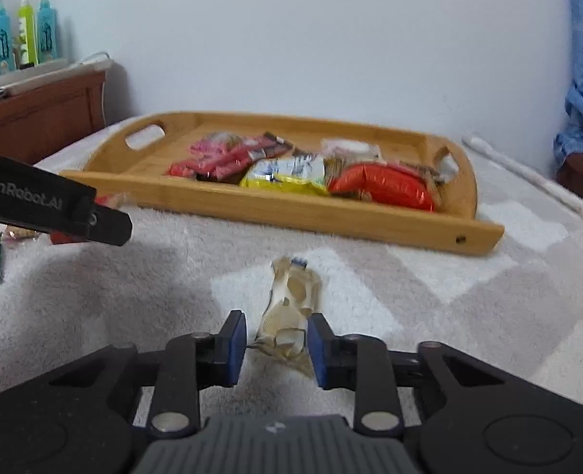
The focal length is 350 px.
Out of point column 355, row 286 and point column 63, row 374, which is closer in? point column 63, row 374
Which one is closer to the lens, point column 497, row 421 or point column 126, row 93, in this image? point column 497, row 421
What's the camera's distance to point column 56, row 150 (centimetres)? about 55.0 centimeters
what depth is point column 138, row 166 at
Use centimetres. about 34.4 centimeters
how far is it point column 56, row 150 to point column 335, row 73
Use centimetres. about 54.0 centimeters
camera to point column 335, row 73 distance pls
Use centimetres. about 61.9 centimeters
